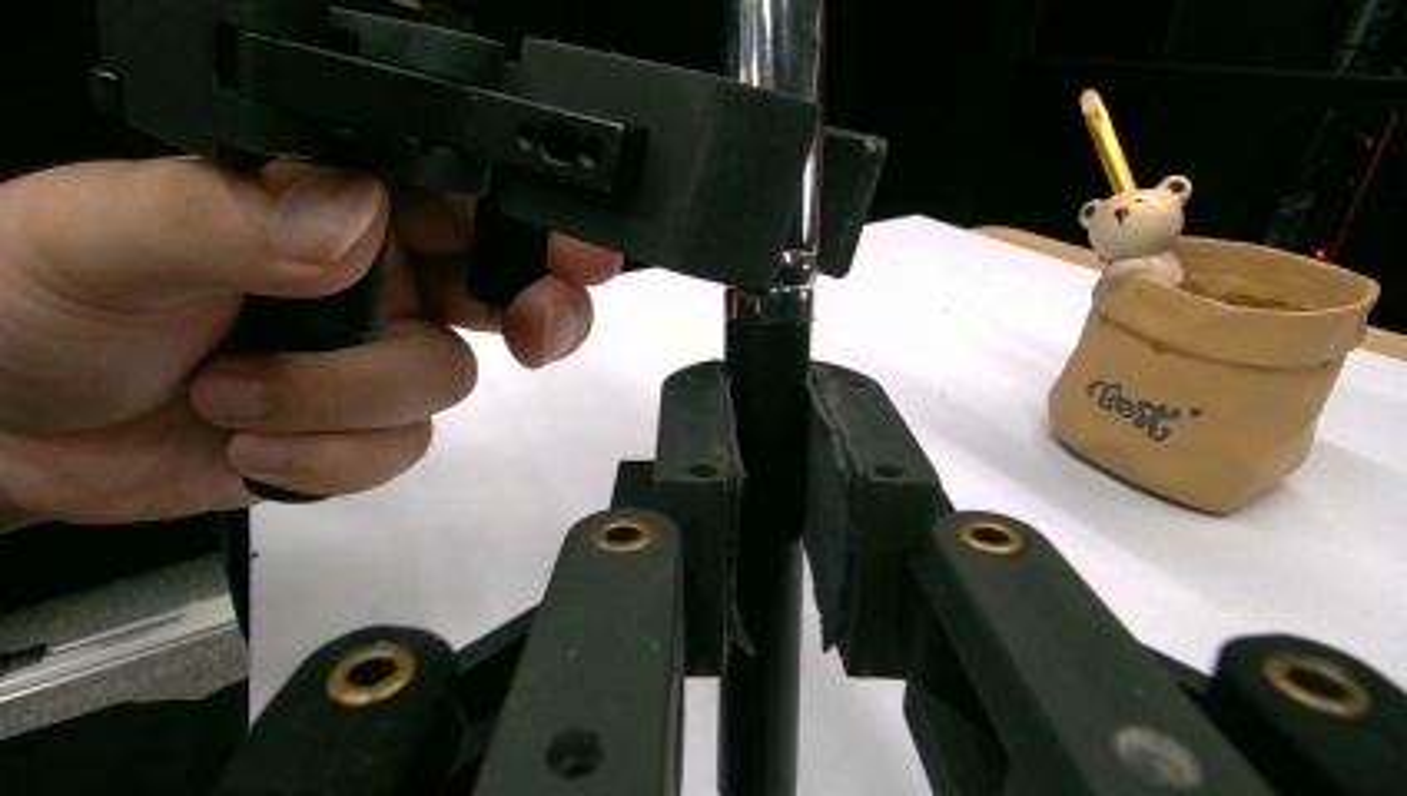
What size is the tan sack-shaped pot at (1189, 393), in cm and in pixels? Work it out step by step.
Physical size ≈ 9.9 cm
Opposite edges: (1152, 488), (1256, 248)
Size in pixels = √((1256 - 1152)² + (488 - 248)²) = 262 px
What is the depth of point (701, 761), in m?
0.175
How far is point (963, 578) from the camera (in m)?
0.063
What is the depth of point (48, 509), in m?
0.158
